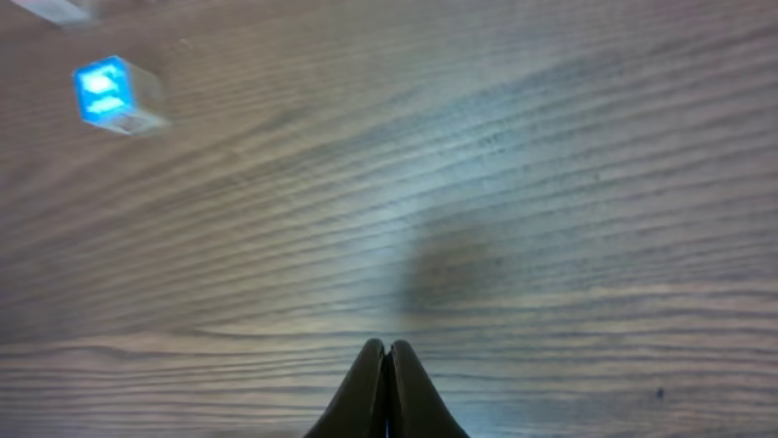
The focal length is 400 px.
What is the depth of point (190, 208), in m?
0.237
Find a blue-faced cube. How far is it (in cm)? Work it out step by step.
Location: (119, 95)
Edge pixels: (112, 56), (128, 134)
Size in pixels = √((128 − 112)² + (134 − 56)²) = 80 px
Actual size ≈ 4.3 cm
Distance from the camera = focal length × actual size ÷ size in pixels = 400 × 4.3 ÷ 80 = 21.5 cm
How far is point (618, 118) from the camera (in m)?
0.198
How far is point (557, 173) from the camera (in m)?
0.202
